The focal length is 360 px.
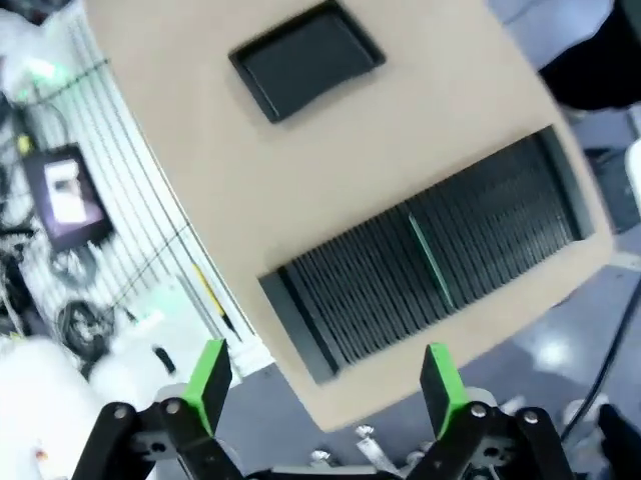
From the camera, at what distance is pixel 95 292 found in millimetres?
675

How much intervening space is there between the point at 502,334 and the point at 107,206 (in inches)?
30.88

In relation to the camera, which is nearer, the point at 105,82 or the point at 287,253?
the point at 287,253

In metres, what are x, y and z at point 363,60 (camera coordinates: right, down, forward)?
(0.063, -0.280, 0.476)

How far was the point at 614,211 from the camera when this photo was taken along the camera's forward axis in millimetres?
916

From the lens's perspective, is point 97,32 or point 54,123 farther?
point 54,123

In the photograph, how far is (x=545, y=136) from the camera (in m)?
0.429

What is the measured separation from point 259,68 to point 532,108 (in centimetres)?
43.0

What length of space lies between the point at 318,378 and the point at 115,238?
50.6 centimetres

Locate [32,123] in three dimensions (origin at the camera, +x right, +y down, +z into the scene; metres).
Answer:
(-0.710, -0.312, 0.638)

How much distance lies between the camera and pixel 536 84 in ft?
1.517

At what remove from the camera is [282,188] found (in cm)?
50.2

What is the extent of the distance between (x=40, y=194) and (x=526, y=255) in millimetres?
882

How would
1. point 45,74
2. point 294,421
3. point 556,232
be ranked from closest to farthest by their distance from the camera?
point 556,232 < point 45,74 < point 294,421

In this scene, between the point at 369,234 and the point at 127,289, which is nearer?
the point at 369,234

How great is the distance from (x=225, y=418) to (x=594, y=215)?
5.222 feet

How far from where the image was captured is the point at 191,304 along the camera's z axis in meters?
0.657

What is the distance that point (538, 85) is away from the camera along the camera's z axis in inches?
18.21

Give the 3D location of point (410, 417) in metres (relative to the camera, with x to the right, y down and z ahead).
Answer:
(0.404, 0.755, 1.458)

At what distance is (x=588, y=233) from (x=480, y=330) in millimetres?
230

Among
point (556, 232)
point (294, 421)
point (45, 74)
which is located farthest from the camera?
point (294, 421)

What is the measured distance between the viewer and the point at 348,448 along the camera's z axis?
1.474 meters

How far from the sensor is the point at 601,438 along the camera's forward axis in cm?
144.4
